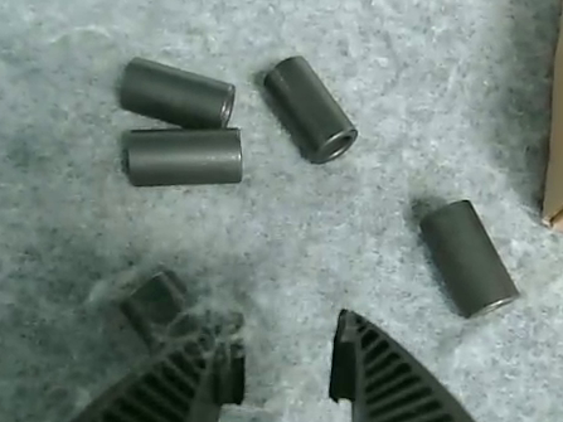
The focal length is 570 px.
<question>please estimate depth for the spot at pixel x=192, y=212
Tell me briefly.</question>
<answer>Close to 7.1 in.</answer>
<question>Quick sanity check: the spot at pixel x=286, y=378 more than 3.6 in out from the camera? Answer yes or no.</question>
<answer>yes</answer>
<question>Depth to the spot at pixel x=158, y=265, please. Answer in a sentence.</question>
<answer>It's about 6.8 in away.</answer>
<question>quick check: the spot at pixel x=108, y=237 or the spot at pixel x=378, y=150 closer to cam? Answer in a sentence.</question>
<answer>It's the spot at pixel x=108, y=237.</answer>
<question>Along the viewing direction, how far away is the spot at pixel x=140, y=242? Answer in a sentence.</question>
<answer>It's 6.8 in away.</answer>
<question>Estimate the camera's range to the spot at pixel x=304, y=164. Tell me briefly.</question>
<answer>About 7.6 in.</answer>
